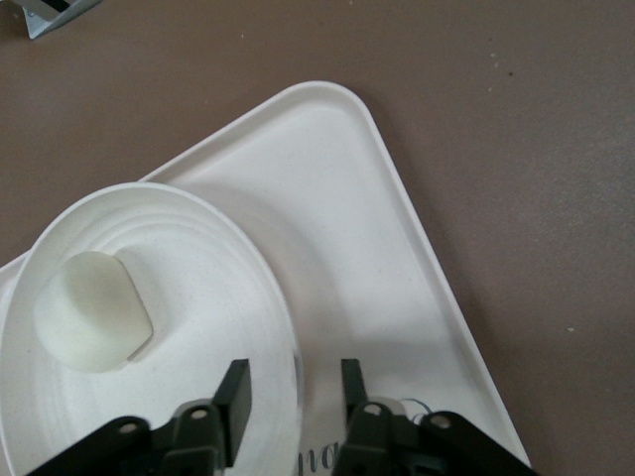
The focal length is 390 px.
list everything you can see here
A rounded white bun-like item, a round white plate, a white tray with some lettering, a brown surface, black gripper fingers and part of a metallic object in the top left corner.
Tell me how far it is between the tray @ (347, 219) and the spot at (272, 422). Give it in mm. Number only.
107
Range to the spot at (327, 146)? Give it in mm. Number only.
189
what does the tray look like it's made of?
It looks like smooth white plastic.
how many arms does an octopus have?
Eight
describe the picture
A black two-finger gripper is over a white tray on a brown surface, with a smooth, pale rounded item sitting on a round dish.
How far back from the lens is the bun @ (92, 310)? Give it in mm. Number only.
193
Assess if the spot at (40, 214) is at a larger distance from the camera than the spot at (159, 195). True or false?
True.
